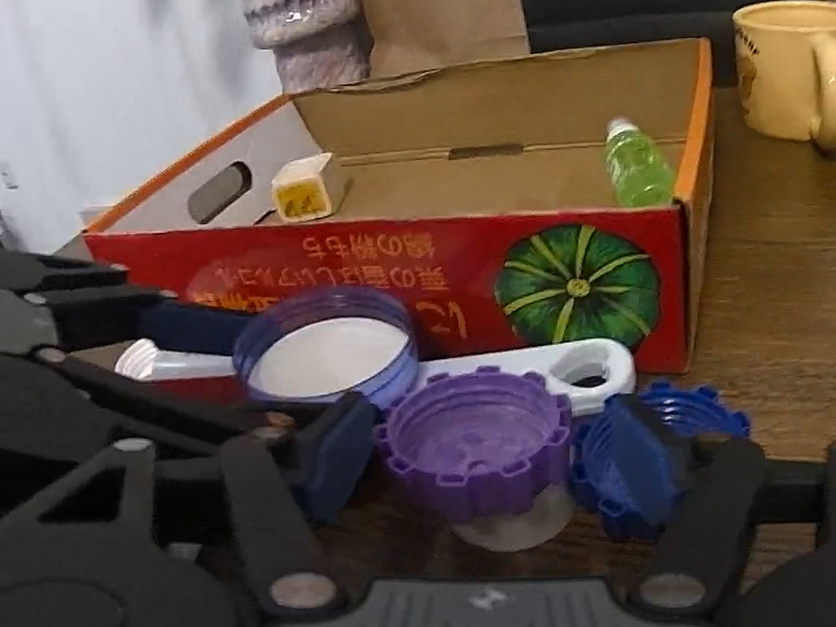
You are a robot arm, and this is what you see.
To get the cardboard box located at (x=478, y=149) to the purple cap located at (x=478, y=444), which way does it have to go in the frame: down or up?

Down.

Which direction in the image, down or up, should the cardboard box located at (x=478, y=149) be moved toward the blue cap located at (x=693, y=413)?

Down.

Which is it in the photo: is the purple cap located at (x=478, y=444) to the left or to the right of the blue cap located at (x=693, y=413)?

Left.

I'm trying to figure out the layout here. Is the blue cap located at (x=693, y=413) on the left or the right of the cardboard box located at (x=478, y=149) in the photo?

Right.

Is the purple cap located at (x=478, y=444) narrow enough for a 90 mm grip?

Yes.

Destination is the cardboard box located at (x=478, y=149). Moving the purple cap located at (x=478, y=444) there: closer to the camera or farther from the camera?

Farther.

